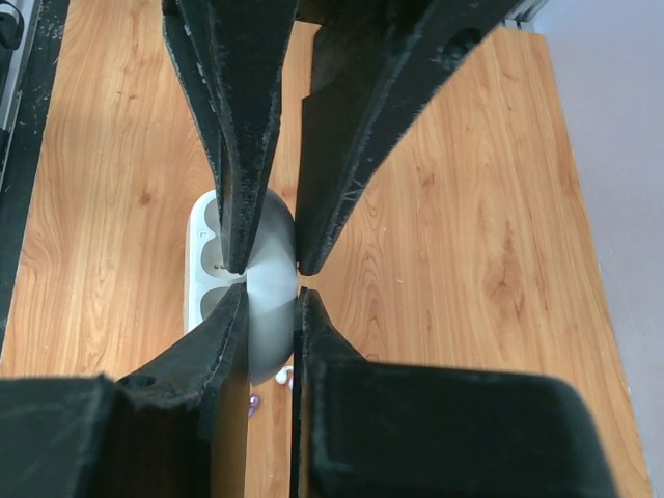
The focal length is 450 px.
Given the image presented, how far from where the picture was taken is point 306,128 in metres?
0.13

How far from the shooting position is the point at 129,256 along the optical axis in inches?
17.56

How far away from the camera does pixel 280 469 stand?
1.416 ft

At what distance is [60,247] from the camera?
0.43 metres

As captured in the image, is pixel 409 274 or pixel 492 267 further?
pixel 492 267

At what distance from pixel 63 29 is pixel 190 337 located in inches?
22.66

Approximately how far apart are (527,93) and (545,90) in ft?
0.12

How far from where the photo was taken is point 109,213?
17.83 inches

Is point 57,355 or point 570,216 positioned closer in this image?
point 57,355

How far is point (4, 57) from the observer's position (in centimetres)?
46.0

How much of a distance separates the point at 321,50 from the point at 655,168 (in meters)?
0.60

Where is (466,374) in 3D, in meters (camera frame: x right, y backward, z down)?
(0.010, -0.035, 0.009)

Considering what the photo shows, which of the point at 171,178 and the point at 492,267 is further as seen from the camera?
the point at 492,267

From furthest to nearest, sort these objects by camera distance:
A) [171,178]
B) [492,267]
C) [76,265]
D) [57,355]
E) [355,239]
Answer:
[492,267]
[355,239]
[171,178]
[76,265]
[57,355]

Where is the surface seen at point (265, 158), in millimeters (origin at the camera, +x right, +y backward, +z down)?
(-16, -102, -21)

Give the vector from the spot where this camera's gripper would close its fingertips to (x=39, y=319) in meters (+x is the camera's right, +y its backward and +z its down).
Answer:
(-0.261, -0.254, 0.051)

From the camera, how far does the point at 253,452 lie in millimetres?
428

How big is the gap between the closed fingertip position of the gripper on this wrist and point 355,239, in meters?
0.39

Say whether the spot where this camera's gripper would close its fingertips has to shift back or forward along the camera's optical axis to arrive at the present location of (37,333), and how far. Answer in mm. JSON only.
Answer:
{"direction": "forward", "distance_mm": 250}

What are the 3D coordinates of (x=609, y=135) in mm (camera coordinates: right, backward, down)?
(371, -636, -153)

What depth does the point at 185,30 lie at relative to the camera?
0.387ft

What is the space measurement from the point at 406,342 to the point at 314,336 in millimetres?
435

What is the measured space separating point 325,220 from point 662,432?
0.61 m

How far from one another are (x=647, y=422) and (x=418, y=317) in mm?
301

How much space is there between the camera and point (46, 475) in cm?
3.0

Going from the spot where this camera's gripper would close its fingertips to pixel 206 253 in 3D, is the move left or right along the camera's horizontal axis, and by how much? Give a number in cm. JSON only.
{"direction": "left", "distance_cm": 1.9}

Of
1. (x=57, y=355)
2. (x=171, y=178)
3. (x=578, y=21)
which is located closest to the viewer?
(x=57, y=355)
